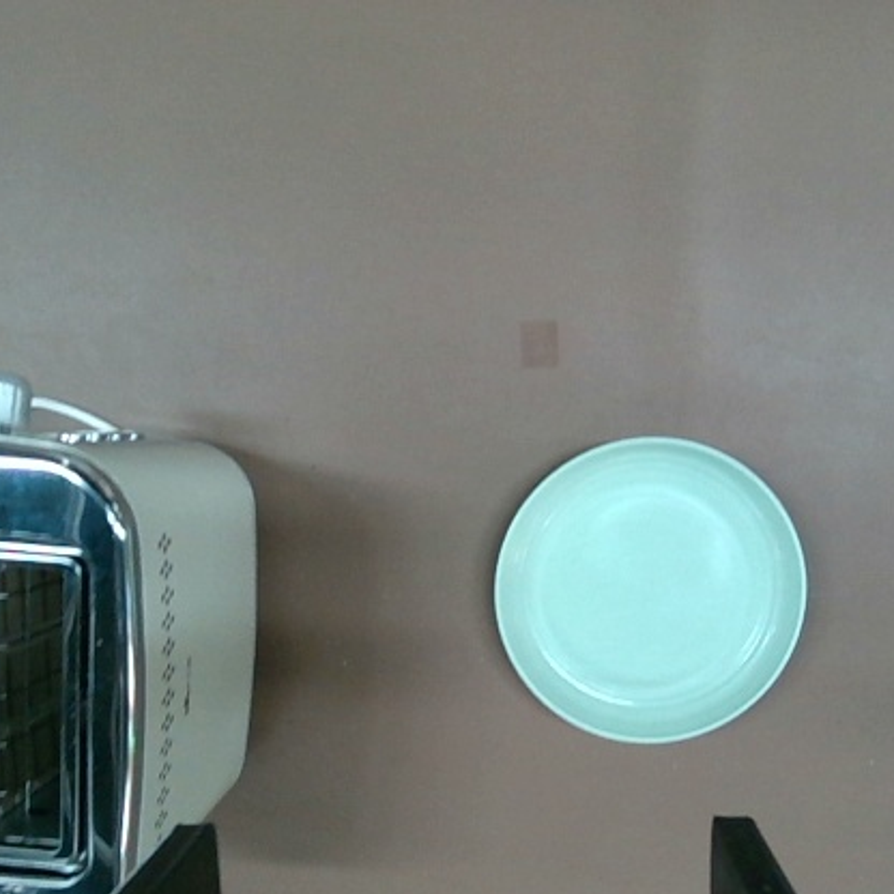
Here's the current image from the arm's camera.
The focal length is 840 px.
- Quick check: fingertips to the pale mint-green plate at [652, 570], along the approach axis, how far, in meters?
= 0.385
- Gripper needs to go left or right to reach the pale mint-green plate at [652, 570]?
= right
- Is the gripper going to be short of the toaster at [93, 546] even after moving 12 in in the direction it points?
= no
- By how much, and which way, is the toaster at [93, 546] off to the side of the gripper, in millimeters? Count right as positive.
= -183
